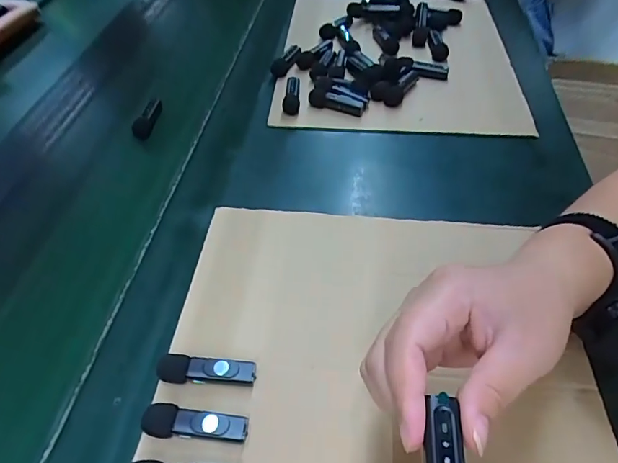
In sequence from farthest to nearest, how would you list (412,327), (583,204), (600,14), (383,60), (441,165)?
(600,14) → (383,60) → (441,165) → (583,204) → (412,327)

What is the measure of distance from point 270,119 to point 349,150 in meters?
0.100

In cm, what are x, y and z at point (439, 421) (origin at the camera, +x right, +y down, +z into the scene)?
(5.5, 8.0, 18.1)

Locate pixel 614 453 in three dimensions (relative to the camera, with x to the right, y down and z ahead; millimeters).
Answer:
(191, 139, 269)

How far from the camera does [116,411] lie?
0.287m

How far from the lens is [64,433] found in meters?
0.288

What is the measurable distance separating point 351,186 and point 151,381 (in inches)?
9.98

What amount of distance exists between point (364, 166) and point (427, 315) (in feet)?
0.895

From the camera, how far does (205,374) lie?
289mm

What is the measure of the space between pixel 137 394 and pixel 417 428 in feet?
0.649

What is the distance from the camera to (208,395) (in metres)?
0.292

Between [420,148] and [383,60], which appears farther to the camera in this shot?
[383,60]

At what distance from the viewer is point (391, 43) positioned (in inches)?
22.94

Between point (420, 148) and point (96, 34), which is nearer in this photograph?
point (420, 148)

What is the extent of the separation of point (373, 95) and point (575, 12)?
0.462 meters

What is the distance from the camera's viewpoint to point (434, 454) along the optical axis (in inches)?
6.86

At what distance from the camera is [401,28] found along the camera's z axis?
61.0 centimetres

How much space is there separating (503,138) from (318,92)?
0.687 feet

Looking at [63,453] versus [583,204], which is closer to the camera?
[63,453]

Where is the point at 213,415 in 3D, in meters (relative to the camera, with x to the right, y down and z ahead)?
(-0.059, 0.115, 0.271)

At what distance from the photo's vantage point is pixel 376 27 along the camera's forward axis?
24.45 inches

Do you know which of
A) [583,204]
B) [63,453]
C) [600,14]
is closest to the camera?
[63,453]

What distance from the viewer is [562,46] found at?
29.65 inches
